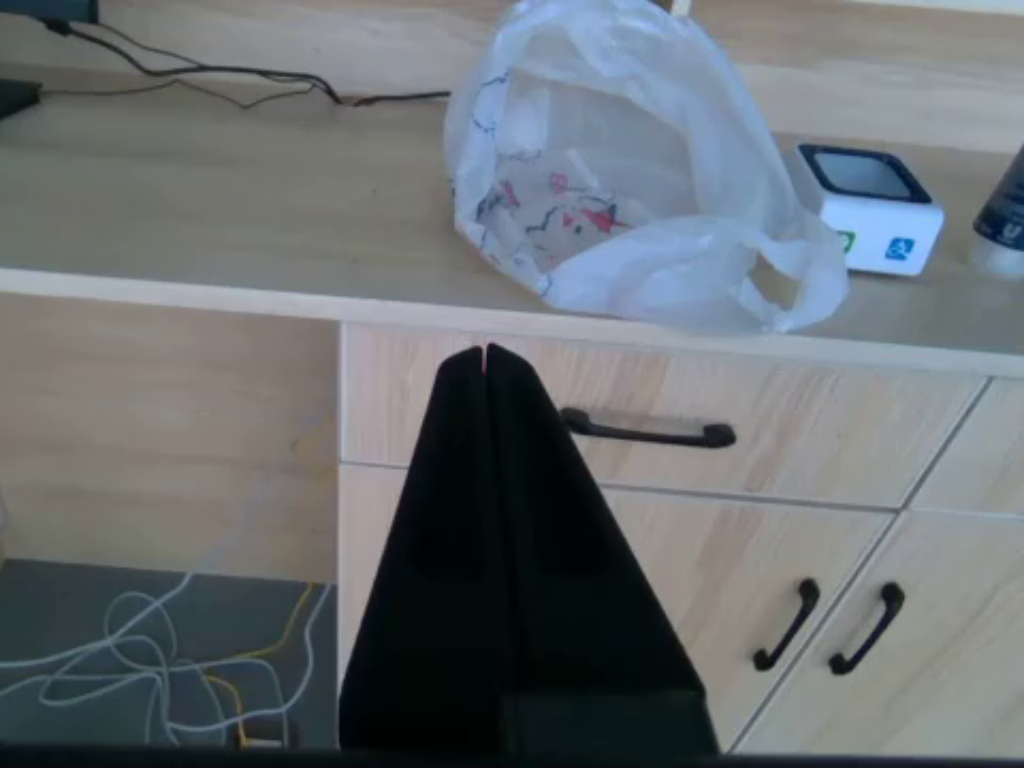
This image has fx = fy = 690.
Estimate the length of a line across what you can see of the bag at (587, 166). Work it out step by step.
Real size ≈ 25.7 cm
Edges: (446, 166), (786, 166)
Size in the image = 786 - 446 = 340 px
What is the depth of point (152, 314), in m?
1.051
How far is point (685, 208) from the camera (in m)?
0.577
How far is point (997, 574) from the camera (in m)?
0.596
